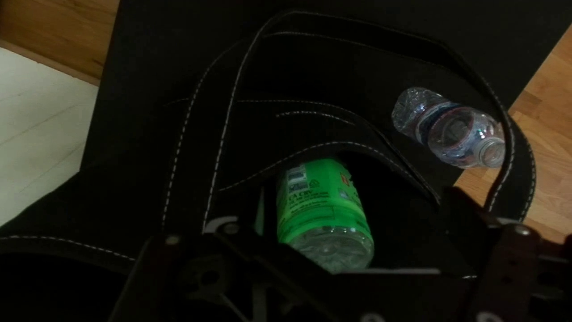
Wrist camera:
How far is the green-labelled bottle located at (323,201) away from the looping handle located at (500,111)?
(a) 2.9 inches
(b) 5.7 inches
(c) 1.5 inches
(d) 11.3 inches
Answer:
b
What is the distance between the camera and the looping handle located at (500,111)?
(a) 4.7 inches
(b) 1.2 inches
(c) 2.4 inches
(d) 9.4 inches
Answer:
d
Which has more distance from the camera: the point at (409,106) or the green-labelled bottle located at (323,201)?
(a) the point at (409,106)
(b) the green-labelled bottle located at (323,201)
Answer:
a
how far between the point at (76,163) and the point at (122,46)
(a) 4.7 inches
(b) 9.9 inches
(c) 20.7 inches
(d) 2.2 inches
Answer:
b
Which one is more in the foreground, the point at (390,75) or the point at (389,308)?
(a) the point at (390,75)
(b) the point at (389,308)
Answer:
b
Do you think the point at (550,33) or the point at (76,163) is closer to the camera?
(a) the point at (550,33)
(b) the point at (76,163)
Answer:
a
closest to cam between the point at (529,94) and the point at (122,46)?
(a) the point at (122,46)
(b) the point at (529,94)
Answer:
a
